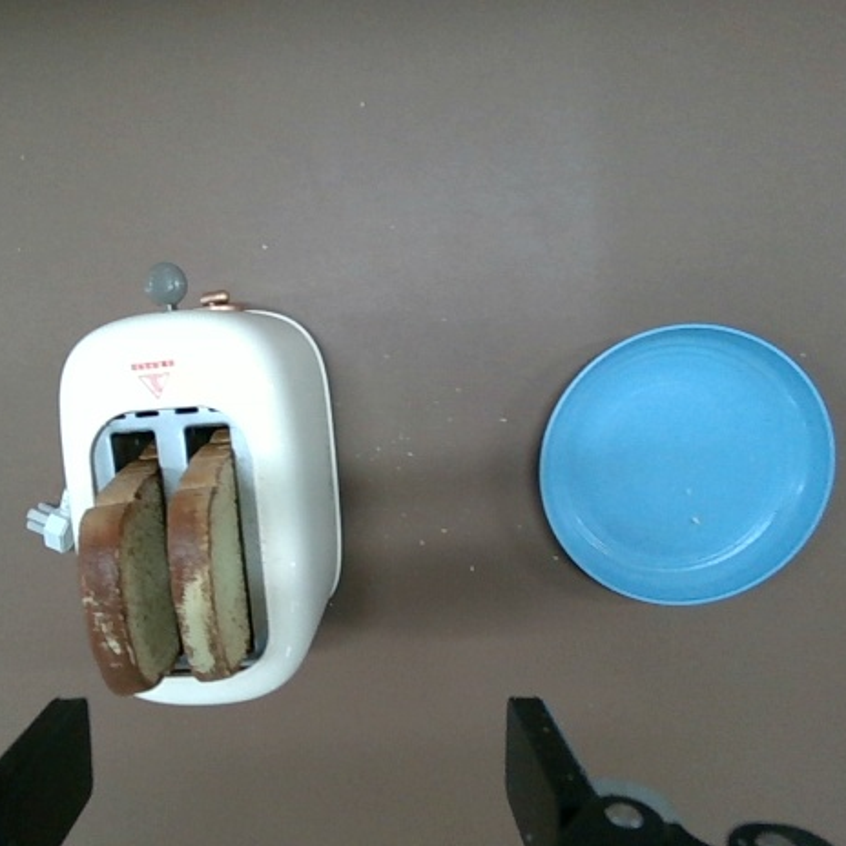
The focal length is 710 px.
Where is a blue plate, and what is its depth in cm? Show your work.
Location: (690, 442)
Edges: (540, 464), (834, 464)
Size in pixels = 834 - 540 = 294 px
Real size: about 19.8 cm
Depth = focal length * real size / size in pixels = 710 * 19.8 / 294 = 47.8 cm
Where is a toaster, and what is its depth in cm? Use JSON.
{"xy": [166, 378], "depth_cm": 37.1}
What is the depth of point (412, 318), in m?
0.52
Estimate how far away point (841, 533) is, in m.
0.51
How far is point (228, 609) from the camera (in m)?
0.35
